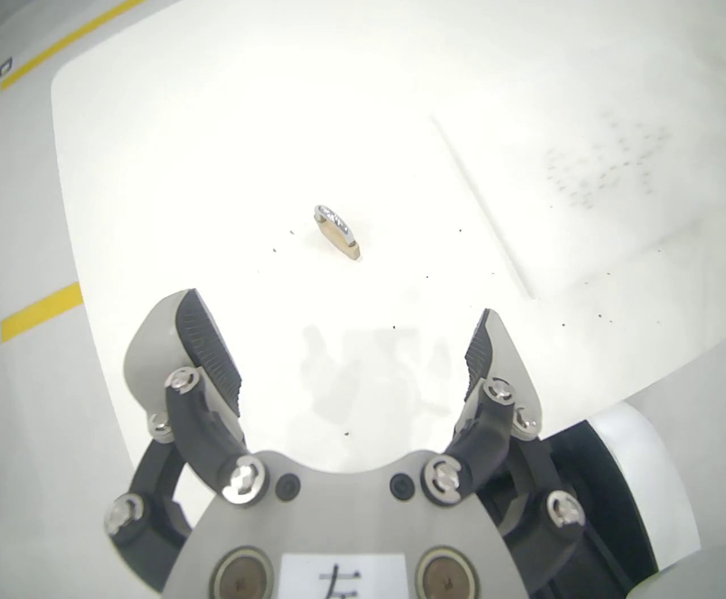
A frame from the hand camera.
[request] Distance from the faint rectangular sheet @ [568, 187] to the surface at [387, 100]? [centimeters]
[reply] Roughly 19.0 cm.
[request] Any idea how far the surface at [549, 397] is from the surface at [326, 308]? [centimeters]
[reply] Approximately 21.0 cm.
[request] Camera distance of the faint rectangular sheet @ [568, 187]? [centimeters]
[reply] Close to 23.8 cm.
